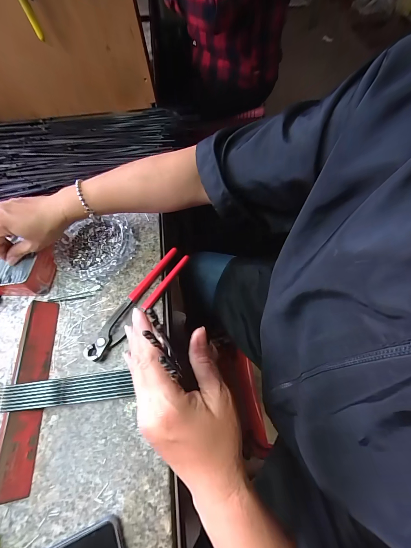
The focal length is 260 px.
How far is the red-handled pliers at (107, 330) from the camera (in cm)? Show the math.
Edge pixels: (185, 255), (89, 360)
True size across the line of sight: about 21.1 cm
Size in the image = sqrt((185 - 89)^2 + (360 - 255)^2) = 142 px
Distance from the camera = focal length * true size / size in the image = 260 * 21.1 / 142 = 38.6 cm
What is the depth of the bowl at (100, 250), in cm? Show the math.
Edge pixels: (55, 250), (135, 250)
True size across the line of sight: about 13.1 cm
Size in the image = 135 - 55 = 80 px
Distance from the camera = focal length * true size / size in the image = 260 * 13.1 / 80 = 42.6 cm
